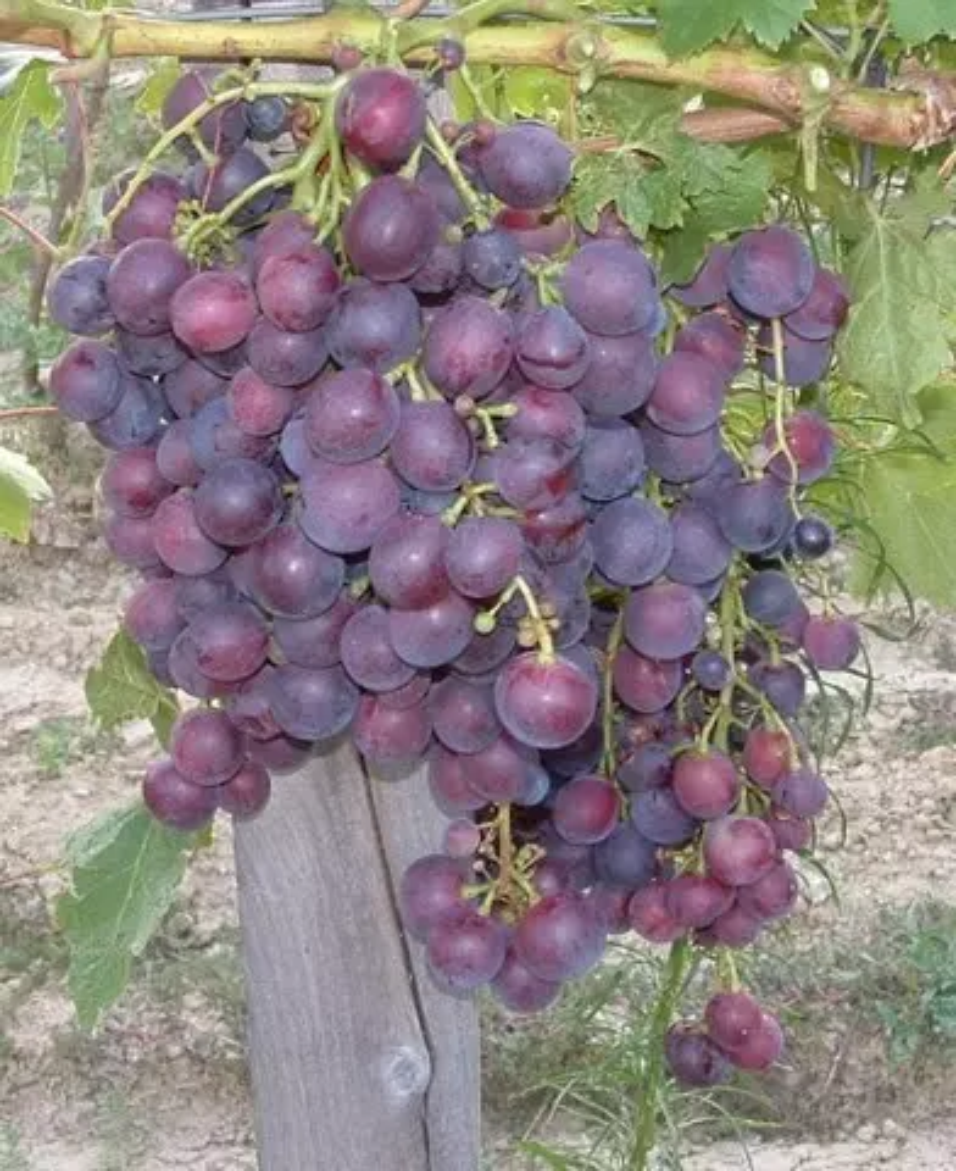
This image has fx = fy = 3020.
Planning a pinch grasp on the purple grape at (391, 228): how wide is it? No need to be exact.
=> Approx. 23 mm
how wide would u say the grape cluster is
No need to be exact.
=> Approx. 206 mm
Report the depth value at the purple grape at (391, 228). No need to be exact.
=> Approx. 666 mm
